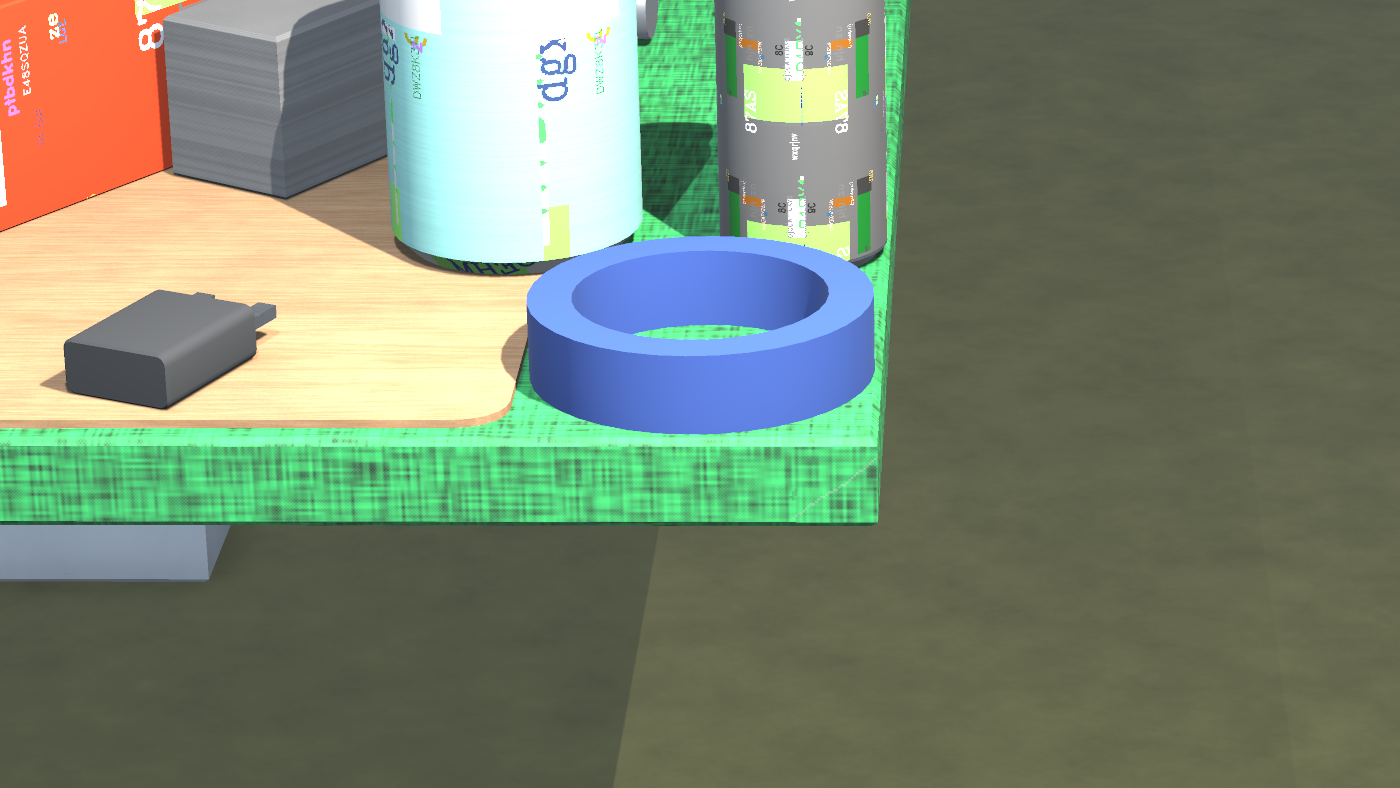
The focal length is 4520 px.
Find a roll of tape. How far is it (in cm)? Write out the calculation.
Position in the image: (701, 372)
Opposite edges: (528, 341), (873, 329)
Size in pixels = sqrt((873 - 528)**2 + (341 - 329)**2) = 345 px
Real size ~ 10.0 cm
Depth = focal length * real size / size in pixels = 4520 * 10.0 / 345 = 131.0 cm
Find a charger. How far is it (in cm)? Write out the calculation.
Position in the image: (163, 348)
Opposite edges: (80, 394), (243, 303)
Size in pixels = sqrt((243 - 80)**2 + (394 - 303)**2) = 187 px
Real size ~ 5.6 cm
Depth = focal length * real size / size in pixels = 4520 * 5.6 / 187 = 135.4 cm
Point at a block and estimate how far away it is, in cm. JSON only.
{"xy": [275, 92], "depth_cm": 147.2}
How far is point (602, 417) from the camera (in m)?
1.299
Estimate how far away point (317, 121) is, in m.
1.490
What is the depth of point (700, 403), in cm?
128.8
